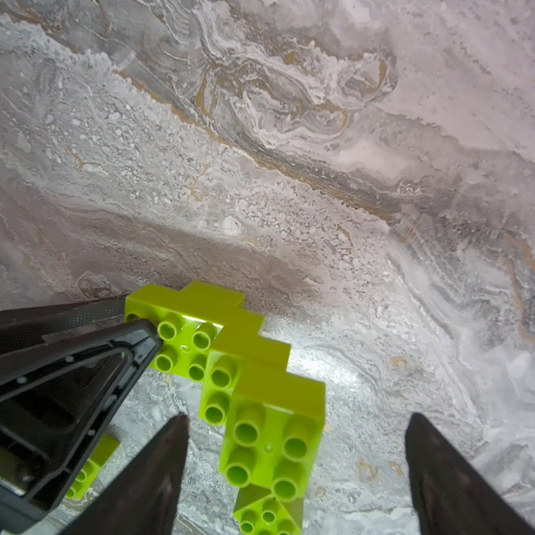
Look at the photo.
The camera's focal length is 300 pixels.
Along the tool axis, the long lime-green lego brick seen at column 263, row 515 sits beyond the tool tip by 3 centimeters.
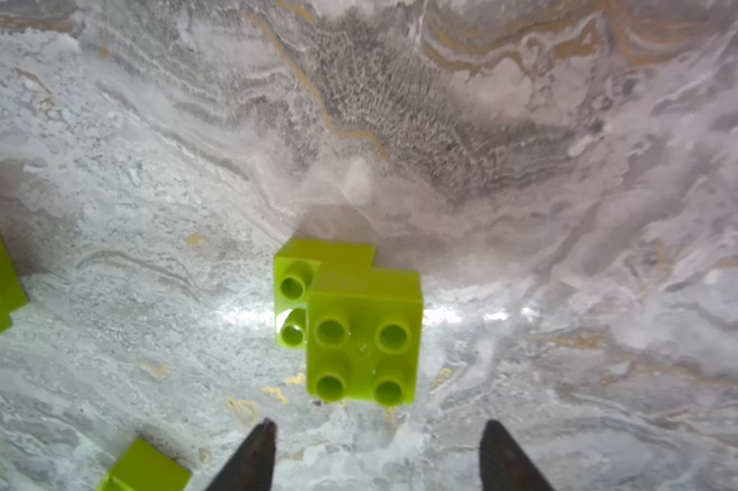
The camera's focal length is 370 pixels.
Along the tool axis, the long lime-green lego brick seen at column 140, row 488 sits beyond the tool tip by 3 centimeters.
